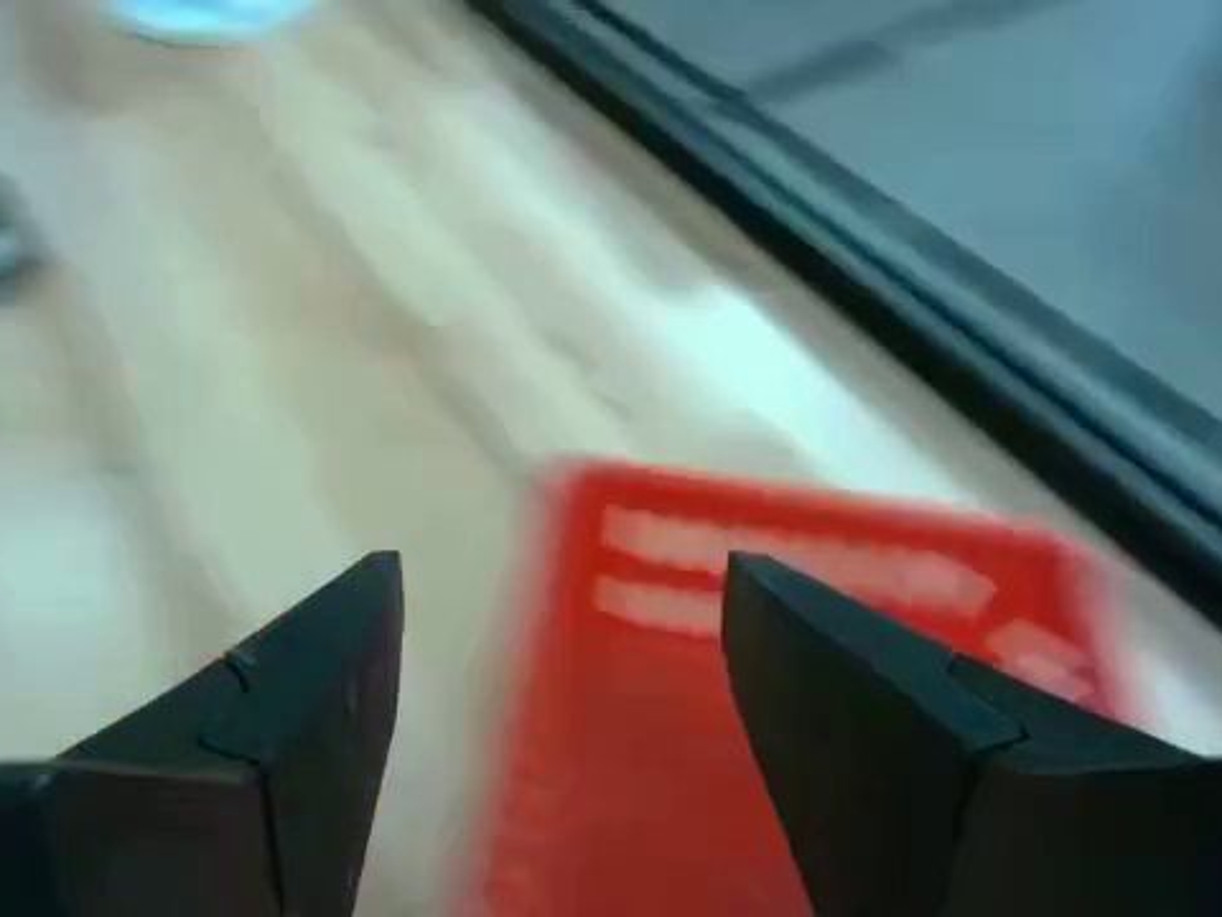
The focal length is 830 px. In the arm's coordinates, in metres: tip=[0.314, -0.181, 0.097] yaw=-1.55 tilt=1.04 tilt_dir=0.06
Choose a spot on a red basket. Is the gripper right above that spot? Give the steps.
Red basket: at (632, 818)
Spot straight below the gripper: (576, 821)
Error right in the picture ≈ 0.013 m
Error up in the picture ≈ 0.001 m
Picture right, in the arm's axes = (cos(yaw), sin(yaw)) = (cos(-1.55), sin(-1.55)) = (0.021, -1.000)
Picture up, in the arm's axes = (-sin(yaw), cos(yaw)) = (1.000, 0.021)
Move = error right · picture right + error up · picture up = 0.013 · (0.021, -1.000) + 0.001 · (1.000, 0.021) = (0.001, -0.013) m
Goal = tip + move = (0.314, -0.181) + (0.001, -0.013) = (0.315, -0.194) m
Length of the move = √(0.001² + (-0.013)²) = 0.013 m
Lined up (within 0.02 m)? 0.013 < 0.02, so yes
